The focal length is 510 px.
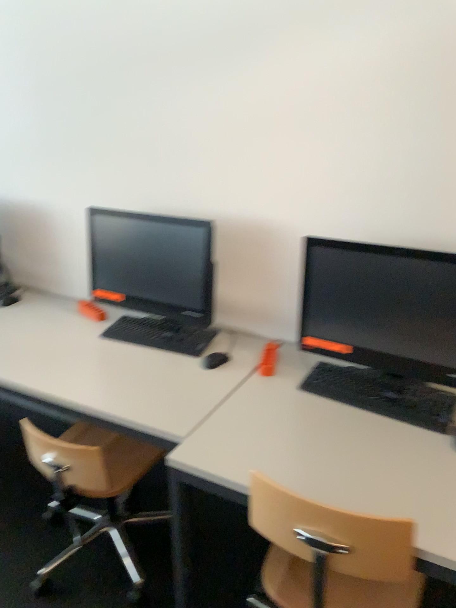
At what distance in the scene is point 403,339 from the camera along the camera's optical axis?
150cm

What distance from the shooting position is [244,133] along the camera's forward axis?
181 cm

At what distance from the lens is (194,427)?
55.9 inches

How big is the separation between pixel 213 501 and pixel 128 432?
486 mm

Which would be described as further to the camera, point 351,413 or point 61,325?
point 61,325

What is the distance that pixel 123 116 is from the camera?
2057 mm

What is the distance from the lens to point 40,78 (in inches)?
87.3

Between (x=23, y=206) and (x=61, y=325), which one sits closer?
(x=61, y=325)

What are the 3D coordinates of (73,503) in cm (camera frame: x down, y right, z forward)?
(85, -63, 209)

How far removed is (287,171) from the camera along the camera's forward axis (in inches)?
70.0

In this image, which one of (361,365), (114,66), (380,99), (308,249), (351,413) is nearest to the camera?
(351,413)

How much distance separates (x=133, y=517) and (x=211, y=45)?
177cm

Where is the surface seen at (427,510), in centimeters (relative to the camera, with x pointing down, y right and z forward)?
(47, 44, 111)

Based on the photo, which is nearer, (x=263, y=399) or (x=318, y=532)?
(x=318, y=532)

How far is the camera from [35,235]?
254 centimetres

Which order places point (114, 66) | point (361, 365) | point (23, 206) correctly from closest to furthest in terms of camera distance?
point (361, 365) < point (114, 66) < point (23, 206)

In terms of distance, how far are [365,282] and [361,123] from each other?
1.68 feet

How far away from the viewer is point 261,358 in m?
1.78

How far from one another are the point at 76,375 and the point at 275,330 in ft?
2.50

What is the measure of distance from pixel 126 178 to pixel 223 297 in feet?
2.17

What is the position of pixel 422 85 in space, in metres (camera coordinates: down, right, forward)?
(-0.62, 0.57, 1.48)

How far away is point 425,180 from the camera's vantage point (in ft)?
5.11

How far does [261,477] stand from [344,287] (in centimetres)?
67
